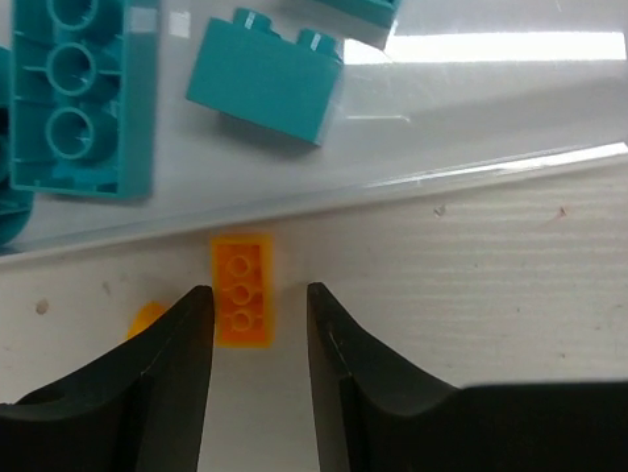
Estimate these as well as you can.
The point at [502, 143] lies at roughly 5.6 in from the camera.
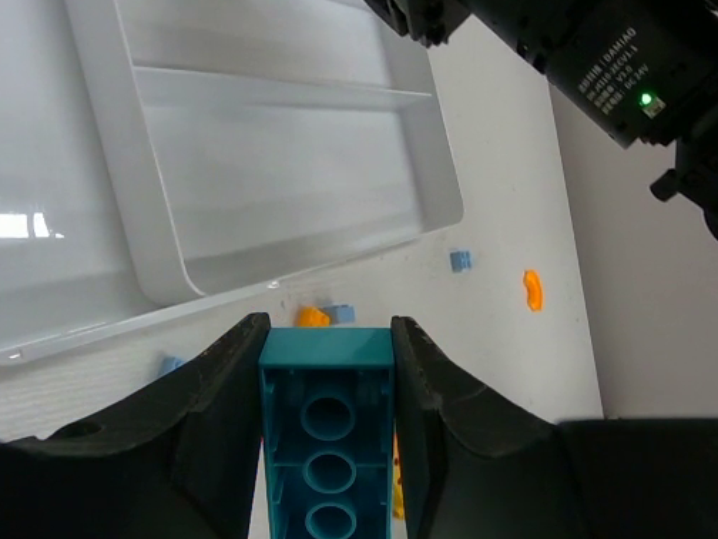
The point at [279, 512] lies at roughly 5.6 in from the camera.
